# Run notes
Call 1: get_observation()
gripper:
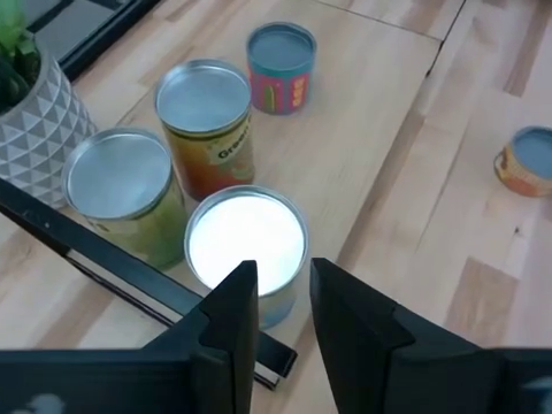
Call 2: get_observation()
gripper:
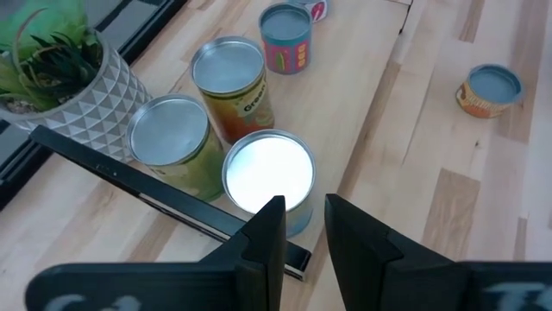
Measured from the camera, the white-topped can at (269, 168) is 8.3 inches away.
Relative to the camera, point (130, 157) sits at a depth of 14.7 inches.
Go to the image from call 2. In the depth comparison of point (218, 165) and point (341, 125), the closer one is point (218, 165).
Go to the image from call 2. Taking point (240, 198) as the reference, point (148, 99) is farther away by 6.7 inches.
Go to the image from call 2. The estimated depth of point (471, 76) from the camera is 14.3 inches.
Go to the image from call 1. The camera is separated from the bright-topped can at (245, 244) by 8.3 inches.
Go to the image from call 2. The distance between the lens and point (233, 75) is 9.8 inches.
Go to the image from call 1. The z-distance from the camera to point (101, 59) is 18.6 inches.
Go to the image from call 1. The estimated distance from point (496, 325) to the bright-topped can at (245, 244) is 9.9 inches.
